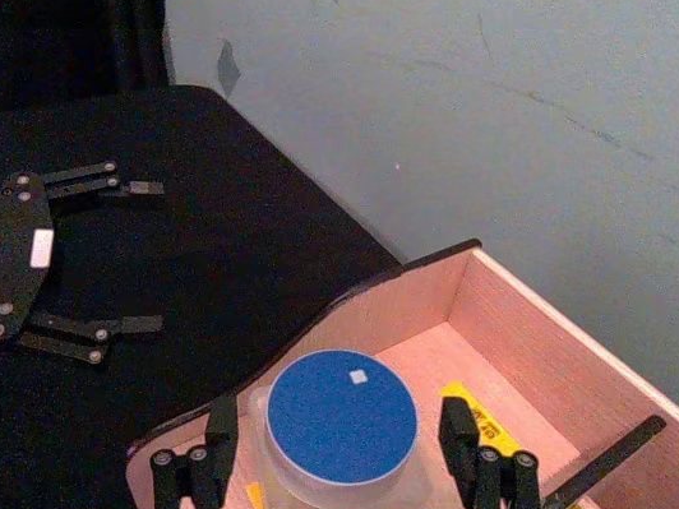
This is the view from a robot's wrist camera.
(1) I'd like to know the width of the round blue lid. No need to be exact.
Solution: ~5 cm
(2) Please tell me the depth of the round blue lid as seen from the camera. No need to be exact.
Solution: ~15 cm
